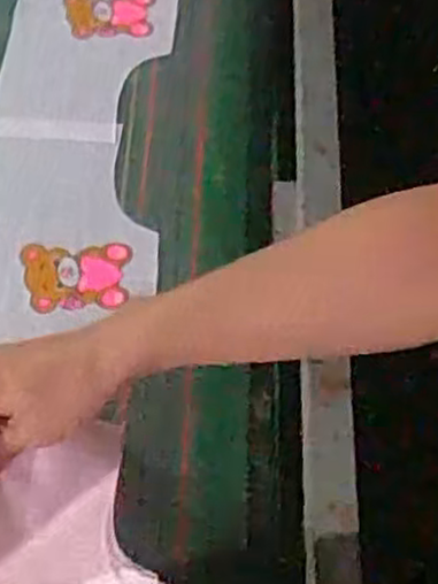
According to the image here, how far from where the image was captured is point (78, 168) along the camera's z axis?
74.5 centimetres

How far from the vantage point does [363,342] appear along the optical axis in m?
0.511

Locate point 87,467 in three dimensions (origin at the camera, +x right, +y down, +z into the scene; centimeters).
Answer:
(-8.7, 11.6, 58.2)

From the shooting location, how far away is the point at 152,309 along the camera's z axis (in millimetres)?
521

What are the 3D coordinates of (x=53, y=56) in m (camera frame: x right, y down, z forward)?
(-0.152, -0.216, 0.796)

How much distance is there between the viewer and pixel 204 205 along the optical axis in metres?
0.747

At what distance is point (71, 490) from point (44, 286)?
0.180 meters

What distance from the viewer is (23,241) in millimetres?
702

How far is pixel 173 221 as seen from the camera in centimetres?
73.0

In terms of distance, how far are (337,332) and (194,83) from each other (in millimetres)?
369

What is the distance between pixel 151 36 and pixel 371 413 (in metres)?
0.409

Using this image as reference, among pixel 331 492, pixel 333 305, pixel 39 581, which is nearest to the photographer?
pixel 333 305

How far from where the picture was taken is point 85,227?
0.712 meters

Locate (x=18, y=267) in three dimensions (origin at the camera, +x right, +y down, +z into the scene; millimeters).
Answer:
(-159, -20, 695)

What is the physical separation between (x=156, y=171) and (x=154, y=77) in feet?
0.333

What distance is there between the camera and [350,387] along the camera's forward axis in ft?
2.120

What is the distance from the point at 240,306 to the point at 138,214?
0.246 meters

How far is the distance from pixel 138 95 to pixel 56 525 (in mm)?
390

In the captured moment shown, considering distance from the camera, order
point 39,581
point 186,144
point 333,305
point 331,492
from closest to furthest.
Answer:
point 333,305 < point 39,581 < point 331,492 < point 186,144

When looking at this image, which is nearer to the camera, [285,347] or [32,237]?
[285,347]

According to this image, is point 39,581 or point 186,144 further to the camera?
point 186,144

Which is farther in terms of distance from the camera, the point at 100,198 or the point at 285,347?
the point at 100,198

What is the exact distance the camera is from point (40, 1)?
82.8 cm
